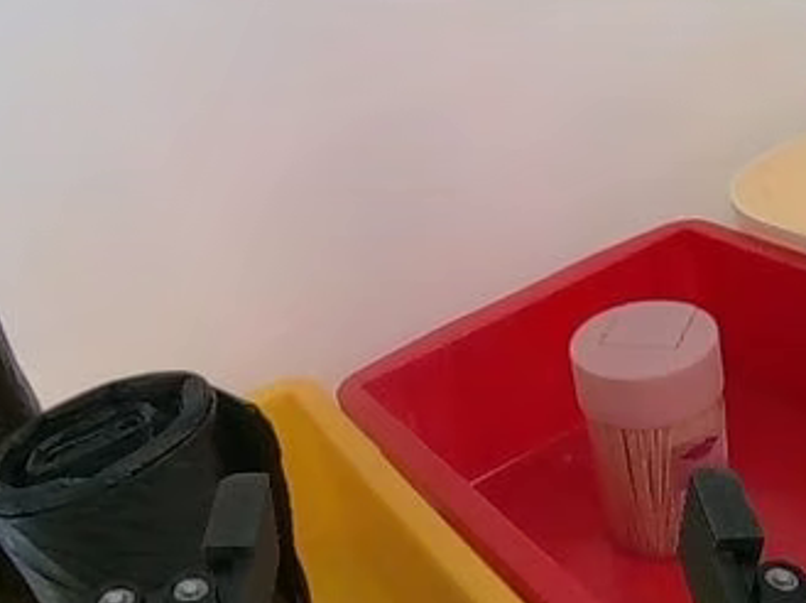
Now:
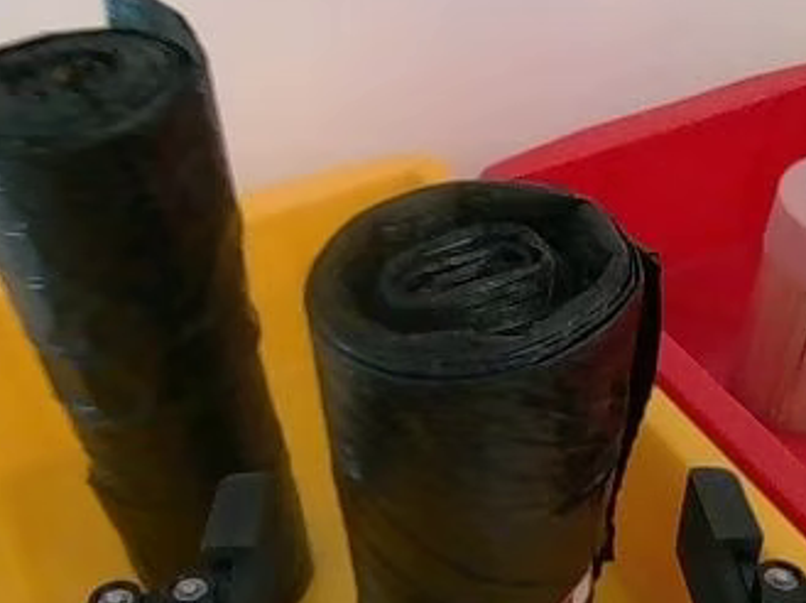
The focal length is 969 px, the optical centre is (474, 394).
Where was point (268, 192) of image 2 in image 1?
hidden
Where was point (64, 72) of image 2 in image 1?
out of view
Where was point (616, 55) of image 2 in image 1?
[492, 264]
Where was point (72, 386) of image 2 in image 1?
out of view
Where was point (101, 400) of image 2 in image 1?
out of view
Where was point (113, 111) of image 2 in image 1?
out of view
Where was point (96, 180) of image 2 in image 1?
out of view
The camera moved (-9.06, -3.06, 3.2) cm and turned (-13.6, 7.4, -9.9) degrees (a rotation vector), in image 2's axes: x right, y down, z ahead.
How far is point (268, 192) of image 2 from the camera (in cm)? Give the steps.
Match in image 1: hidden, so can't triangulate
Depth ~ 30.9 cm
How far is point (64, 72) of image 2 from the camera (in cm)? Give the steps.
Match in image 1: out of view, so can't triangulate
Depth ~ 17.7 cm
